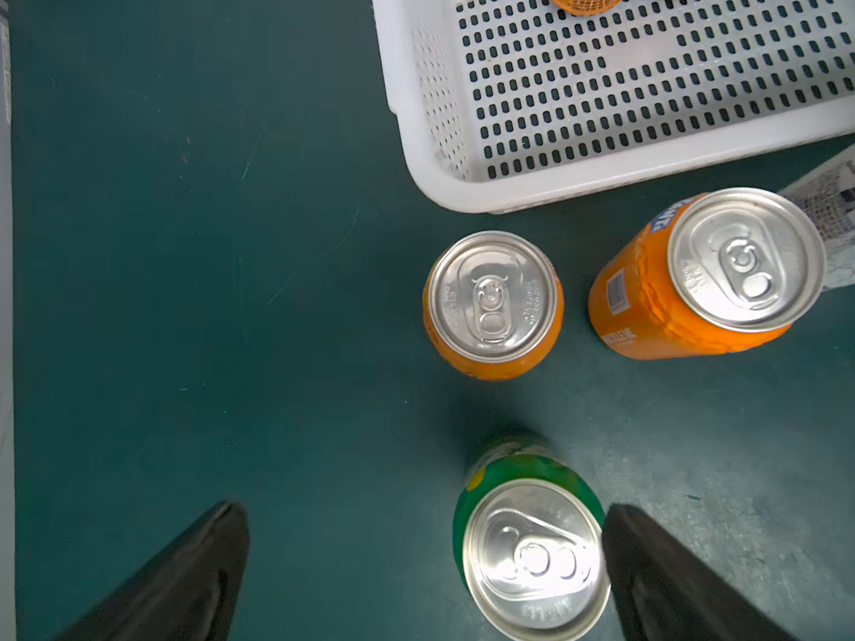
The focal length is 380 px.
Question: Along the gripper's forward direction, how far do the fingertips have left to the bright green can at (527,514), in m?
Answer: The bright green can at (527,514): 0.034m.

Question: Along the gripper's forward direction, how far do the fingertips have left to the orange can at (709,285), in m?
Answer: The orange can at (709,285): 0.074m.

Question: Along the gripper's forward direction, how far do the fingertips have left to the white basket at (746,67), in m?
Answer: The white basket at (746,67): 0.244m.

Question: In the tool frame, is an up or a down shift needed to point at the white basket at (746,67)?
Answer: In the end effector's frame, pointing straight at the white basket at (746,67) requires the gripper to move up.

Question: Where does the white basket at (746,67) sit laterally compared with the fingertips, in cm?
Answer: My estimate is 22.3cm right.

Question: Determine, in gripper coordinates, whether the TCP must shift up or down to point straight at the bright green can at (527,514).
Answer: In the gripper's frame, pointing straight at the bright green can at (527,514) requires the gripper to move down.

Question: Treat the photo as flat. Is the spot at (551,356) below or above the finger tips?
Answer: In the photo, the spot at (551,356) is above the finger tips.

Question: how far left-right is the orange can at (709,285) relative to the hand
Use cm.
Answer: 11.0cm right to line up with the orange can at (709,285).

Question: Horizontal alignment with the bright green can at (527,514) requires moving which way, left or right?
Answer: Right for the bright green can at (527,514).

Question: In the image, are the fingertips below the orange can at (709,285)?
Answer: Yes.

